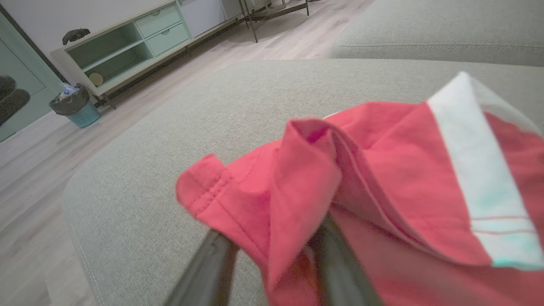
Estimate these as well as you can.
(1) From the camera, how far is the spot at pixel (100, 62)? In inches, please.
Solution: 61 in
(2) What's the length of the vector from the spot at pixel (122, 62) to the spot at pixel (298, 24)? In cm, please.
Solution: 160 cm
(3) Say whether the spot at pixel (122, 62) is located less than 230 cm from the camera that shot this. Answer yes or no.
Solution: yes
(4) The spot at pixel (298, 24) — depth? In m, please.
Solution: 1.96 m
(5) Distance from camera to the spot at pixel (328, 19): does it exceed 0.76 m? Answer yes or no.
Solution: yes
